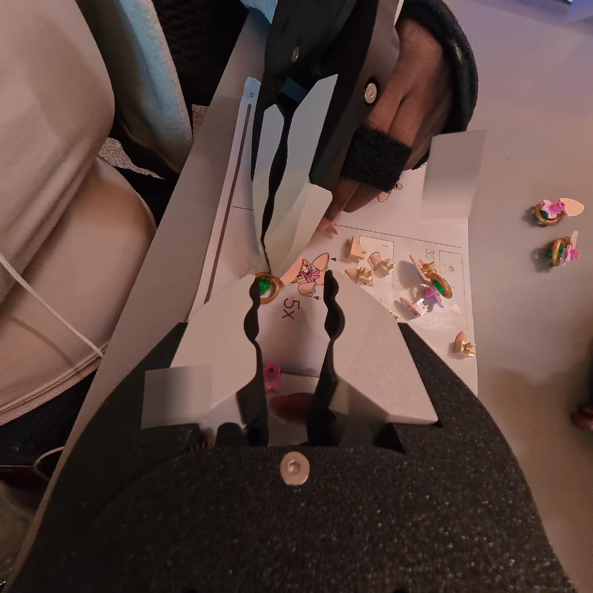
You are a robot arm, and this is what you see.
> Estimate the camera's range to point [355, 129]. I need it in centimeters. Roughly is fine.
10 centimeters
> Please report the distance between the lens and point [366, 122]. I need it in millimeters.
109 millimeters
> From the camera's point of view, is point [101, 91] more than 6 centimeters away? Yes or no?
yes
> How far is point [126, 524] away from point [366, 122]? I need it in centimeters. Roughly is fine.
15 centimeters
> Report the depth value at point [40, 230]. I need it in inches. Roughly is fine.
6 inches
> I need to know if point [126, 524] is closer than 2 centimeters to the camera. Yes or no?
no
